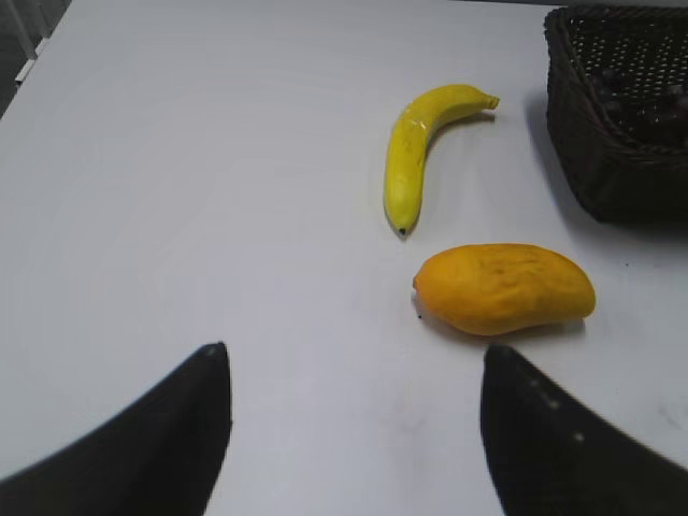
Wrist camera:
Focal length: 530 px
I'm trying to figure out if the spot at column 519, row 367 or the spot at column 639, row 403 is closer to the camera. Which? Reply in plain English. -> The spot at column 519, row 367 is closer.
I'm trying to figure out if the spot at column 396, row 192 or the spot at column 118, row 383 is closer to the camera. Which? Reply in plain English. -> The spot at column 118, row 383 is closer.
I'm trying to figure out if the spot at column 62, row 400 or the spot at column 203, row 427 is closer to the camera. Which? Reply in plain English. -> The spot at column 203, row 427 is closer.
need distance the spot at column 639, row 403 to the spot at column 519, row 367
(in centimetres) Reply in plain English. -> My estimate is 31.1 centimetres.
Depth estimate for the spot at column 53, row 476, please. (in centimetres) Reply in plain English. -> Roughly 7.0 centimetres from the viewpoint.
